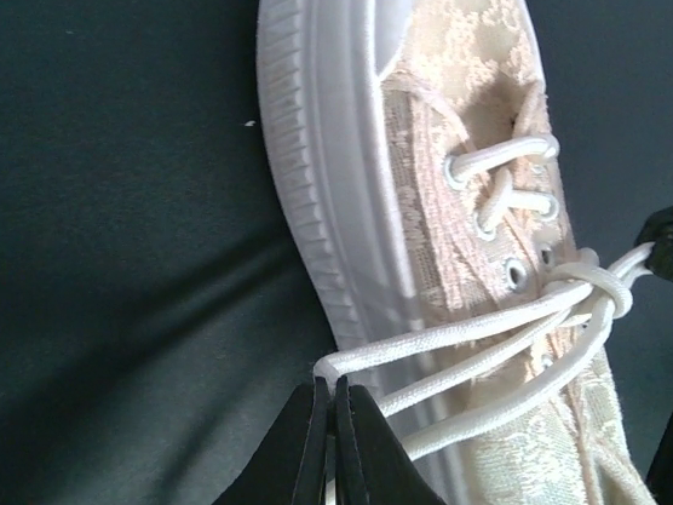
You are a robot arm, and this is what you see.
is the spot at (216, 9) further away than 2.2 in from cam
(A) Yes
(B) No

A

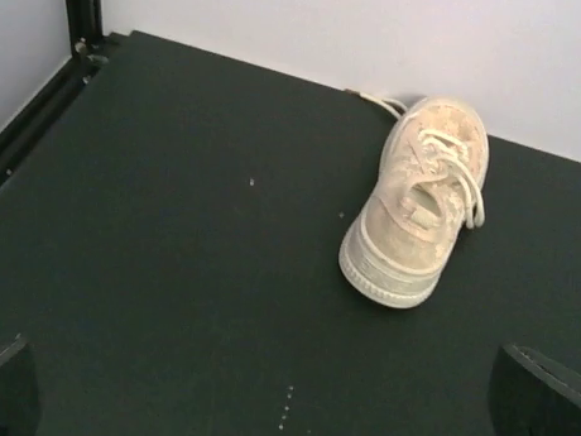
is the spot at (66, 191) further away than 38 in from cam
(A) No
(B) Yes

A

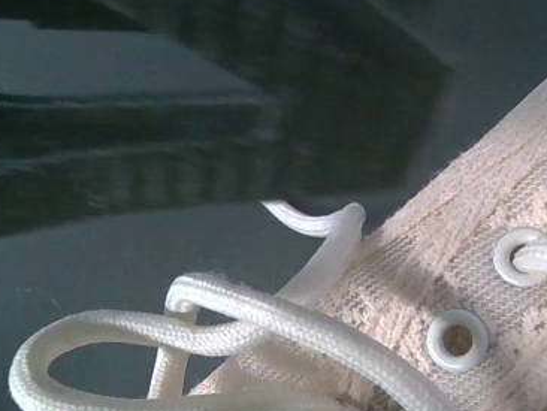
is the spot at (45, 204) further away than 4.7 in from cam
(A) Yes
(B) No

B

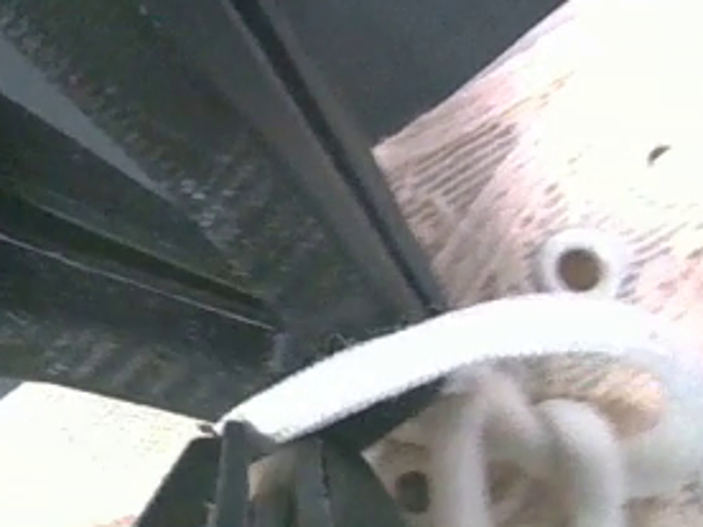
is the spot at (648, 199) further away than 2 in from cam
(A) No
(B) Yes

B

